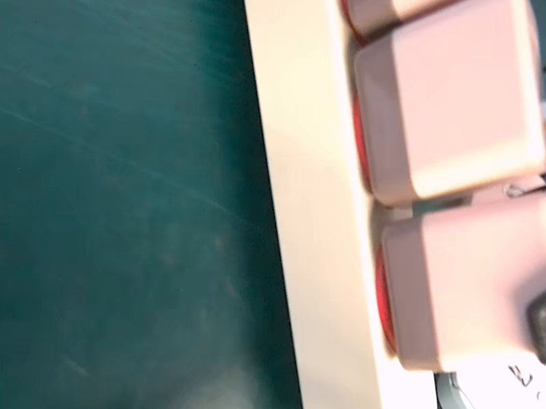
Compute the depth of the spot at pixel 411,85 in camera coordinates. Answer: 11cm
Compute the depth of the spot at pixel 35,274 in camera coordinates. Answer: 13cm
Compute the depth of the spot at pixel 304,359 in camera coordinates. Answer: 13cm
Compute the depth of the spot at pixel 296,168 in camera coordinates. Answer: 13cm
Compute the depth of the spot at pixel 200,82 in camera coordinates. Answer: 16cm
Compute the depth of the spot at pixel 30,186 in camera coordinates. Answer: 13cm
